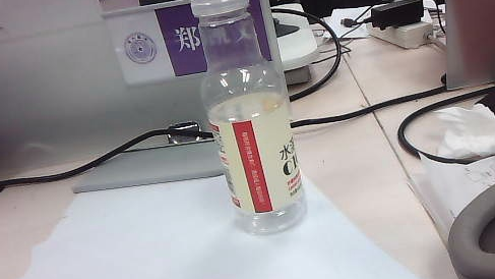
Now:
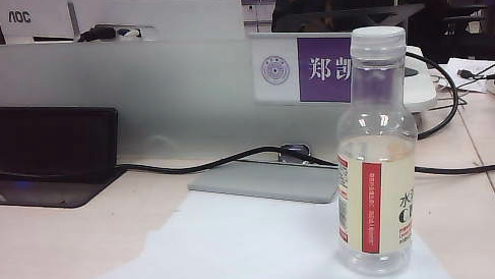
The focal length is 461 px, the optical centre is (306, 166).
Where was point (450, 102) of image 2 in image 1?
[335, 52]
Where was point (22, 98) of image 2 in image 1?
out of view
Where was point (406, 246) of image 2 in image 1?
[299, 197]
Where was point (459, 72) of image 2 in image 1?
[342, 22]
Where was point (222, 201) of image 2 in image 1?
[112, 196]
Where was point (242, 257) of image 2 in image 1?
[138, 247]
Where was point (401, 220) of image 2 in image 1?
[287, 173]
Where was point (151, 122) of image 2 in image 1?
[20, 130]
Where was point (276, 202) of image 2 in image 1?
[171, 184]
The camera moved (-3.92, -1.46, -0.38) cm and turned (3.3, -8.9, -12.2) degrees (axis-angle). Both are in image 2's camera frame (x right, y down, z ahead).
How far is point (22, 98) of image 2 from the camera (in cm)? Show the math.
Match in image 1: out of view, so can't triangulate
Depth ≈ 66.6 cm
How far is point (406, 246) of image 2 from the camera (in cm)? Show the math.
Match in image 1: (299, 197)
Lens distortion: small
With the camera's turn undone = (299, 197) rotated by (-3.3, 8.9, 12.2) degrees = (361, 230)
Shift in x = 361 − 406 = -45 px
Pixels from centre = 361 − 306 = 55 px
Depth = (focal length × move right − pixels from centre × move ahead) ÷ shift = (461 × (-3.92) − 55 × (-0.38)) ÷ (-45) = (-1807.12 − (-20.9)) ÷ (-45) = -1786.22 ÷ (-45) = 39.7 cm
